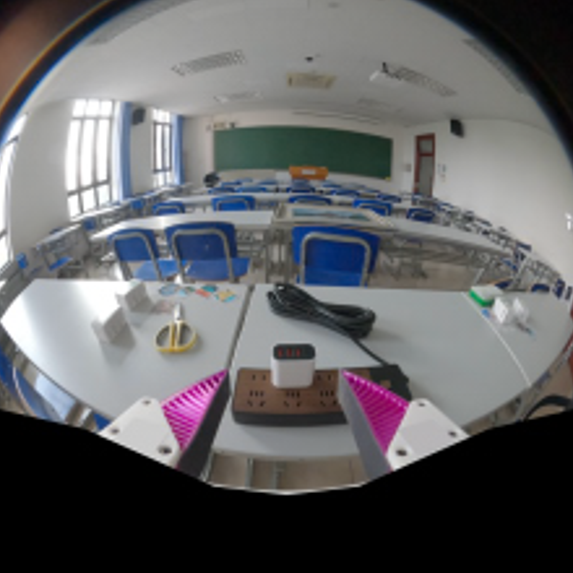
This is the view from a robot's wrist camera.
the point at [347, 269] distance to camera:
99.4 centimetres.
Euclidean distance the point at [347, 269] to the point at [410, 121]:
658.5 centimetres.
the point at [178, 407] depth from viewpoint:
9.4 centimetres.
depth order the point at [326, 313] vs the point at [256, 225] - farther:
The point at [256, 225].
